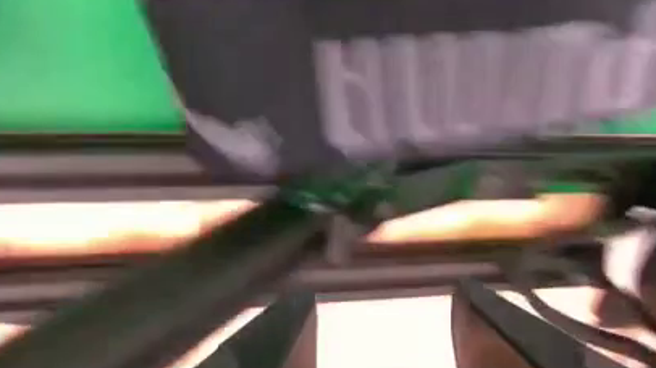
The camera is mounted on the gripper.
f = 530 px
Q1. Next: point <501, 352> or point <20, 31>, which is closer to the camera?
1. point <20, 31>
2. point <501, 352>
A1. 2

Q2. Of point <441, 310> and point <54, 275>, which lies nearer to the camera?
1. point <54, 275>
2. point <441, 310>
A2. 1

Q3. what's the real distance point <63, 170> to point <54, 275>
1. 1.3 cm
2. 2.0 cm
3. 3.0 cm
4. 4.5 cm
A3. 4

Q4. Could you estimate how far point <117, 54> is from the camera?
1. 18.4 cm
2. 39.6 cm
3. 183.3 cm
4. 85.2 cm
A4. 1

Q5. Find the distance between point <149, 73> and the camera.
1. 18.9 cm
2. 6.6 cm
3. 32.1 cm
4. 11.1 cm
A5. 1

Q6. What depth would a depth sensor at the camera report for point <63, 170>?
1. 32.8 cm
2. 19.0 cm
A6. 2

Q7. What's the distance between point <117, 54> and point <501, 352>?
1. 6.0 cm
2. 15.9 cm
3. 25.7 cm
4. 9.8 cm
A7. 2

